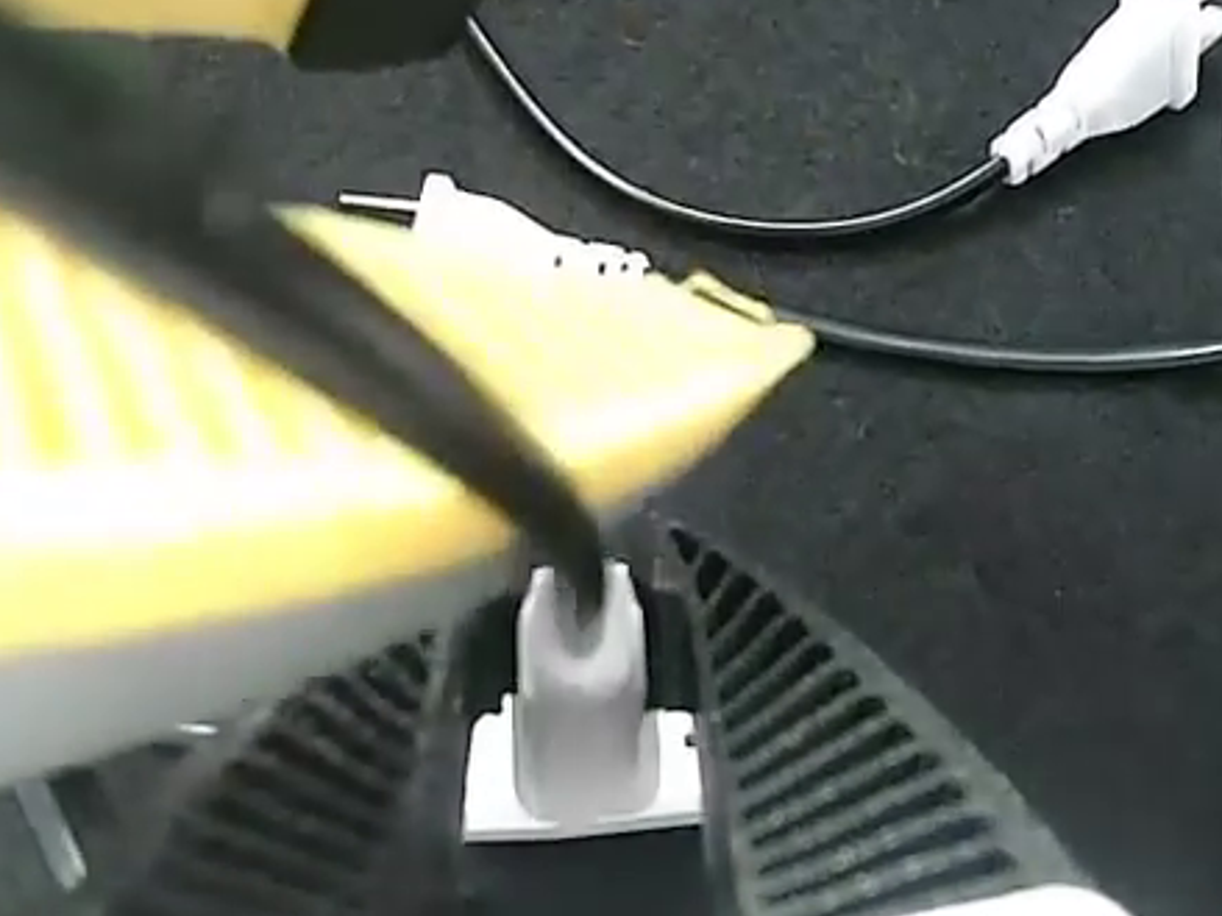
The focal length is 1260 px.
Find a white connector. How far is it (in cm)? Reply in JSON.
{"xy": [1137, 68], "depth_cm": 21.3}
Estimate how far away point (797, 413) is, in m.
0.202
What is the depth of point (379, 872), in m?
0.086
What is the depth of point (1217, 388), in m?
0.200
